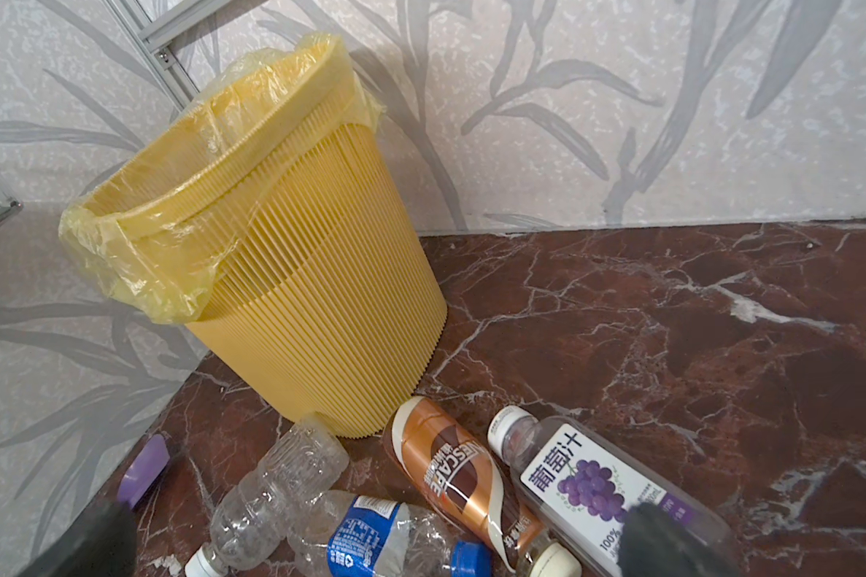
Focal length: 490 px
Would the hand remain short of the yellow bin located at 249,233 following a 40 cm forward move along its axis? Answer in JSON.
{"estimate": false}
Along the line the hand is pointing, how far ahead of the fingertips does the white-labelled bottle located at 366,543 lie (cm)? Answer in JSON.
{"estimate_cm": 17.2}
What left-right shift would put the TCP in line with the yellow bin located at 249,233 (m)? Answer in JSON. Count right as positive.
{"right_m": -0.084}
